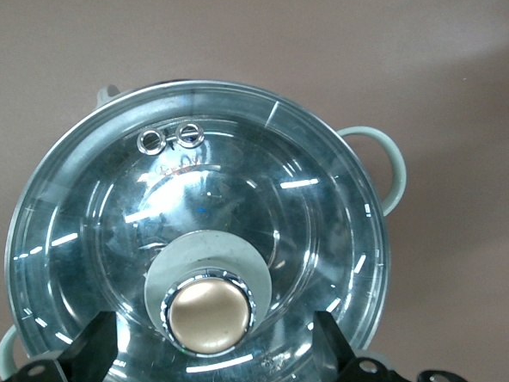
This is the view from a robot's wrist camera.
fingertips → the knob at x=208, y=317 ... 0.3 inches
